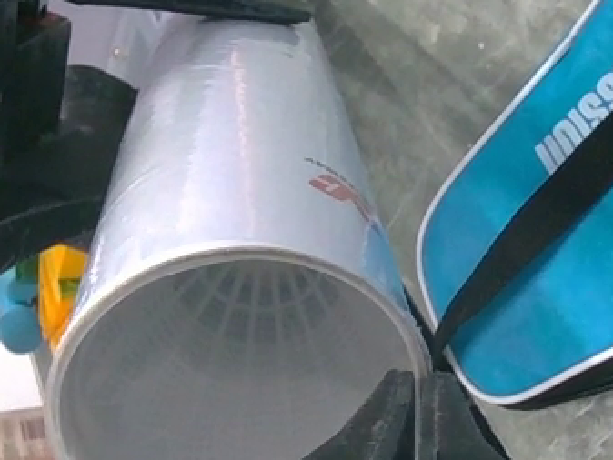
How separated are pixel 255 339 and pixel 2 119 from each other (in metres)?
0.142

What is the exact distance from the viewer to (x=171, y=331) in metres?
0.171

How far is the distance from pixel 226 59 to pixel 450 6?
0.568 feet

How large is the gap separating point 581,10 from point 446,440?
0.249 meters

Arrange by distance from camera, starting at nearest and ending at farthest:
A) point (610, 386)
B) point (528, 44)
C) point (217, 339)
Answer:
1. point (217, 339)
2. point (610, 386)
3. point (528, 44)

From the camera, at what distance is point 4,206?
258 millimetres

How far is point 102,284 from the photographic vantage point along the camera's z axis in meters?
0.141

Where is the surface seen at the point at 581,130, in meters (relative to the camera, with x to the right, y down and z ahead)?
(0.101, -0.037, 0.281)

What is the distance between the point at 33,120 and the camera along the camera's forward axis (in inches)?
11.64

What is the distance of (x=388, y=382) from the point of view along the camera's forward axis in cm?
13.2

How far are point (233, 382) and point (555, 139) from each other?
6.85 inches

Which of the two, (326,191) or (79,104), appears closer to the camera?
(326,191)

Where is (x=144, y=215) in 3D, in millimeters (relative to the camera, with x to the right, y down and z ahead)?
(-30, -2, 157)

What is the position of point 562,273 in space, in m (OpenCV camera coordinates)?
(0.097, 0.016, 0.287)

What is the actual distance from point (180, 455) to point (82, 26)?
2.046 ft

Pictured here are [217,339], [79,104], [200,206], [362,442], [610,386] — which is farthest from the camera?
[79,104]

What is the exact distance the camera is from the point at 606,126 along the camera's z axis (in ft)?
0.873

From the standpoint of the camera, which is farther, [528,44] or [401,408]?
[528,44]

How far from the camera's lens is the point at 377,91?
16.50 inches

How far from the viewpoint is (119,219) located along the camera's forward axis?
0.540 ft

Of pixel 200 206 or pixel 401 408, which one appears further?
pixel 200 206

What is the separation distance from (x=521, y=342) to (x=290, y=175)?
0.552ft

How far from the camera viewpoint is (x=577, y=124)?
28.2 cm
